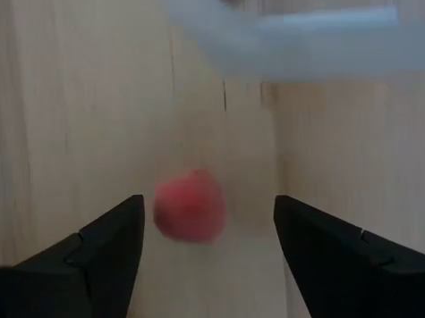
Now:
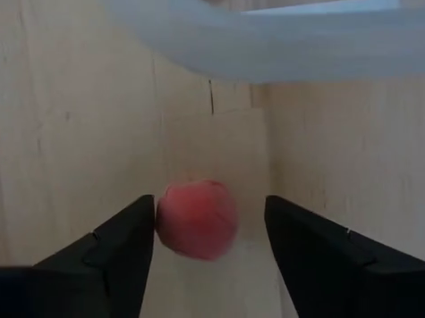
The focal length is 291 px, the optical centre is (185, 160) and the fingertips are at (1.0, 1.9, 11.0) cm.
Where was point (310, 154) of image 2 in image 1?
[313, 153]
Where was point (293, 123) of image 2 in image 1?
[299, 123]
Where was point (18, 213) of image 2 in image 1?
[45, 203]
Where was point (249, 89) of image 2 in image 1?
[259, 90]
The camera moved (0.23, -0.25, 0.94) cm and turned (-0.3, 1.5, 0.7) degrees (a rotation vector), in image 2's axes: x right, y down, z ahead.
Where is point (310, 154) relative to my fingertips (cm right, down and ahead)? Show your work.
Same point in image 1: (313, 153)
Lens distortion: small
Corrected for the turn = (313, 153) rotated by (0.3, -1.5, -0.7) degrees = (304, 150)
Shift in x = 304 − 310 = -6 px, too small to triangulate
Estimated depth ≈ 11.8 cm
Right of the camera = (x − centre x) × depth / focal length = (310 − 185) × 11.8 / 291 = 5.1 cm
Down from the camera = (y − centre y) × depth / focal length = (154 − 160) × 11.8 / 291 = -0.2 cm
From the fingertips = (right, down, depth) − fingertips = (5.1, -0.2, 11.8) − (1.0, 1.9, 11.0) = (4.1, -2.1, 0.8) cm
Between the fingers? no
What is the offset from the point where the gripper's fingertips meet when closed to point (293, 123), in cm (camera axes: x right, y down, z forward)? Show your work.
Same point in image 1: (299, 123)
Lens distortion: small
Corrected for the turn = (299, 123) rotated by (0.3, -1.5, -0.7) degrees = (290, 120)
Shift in x = 290 − 293 = -3 px, too small to triangulate
Estimated depth ≈ 11.7 cm
Right of the camera = (x − centre x) × depth / focal length = (293 − 185) × 11.7 / 291 = 4.3 cm
Down from the camera = (y − centre y) × depth / focal length = (123 − 160) × 11.7 / 291 = -1.5 cm
From the fingertips = (right, down, depth) − fingertips = (4.3, -1.5, 11.7) − (1.0, 1.9, 11.0) = (3.3, -3.4, 0.7) cm
Between the fingers? no
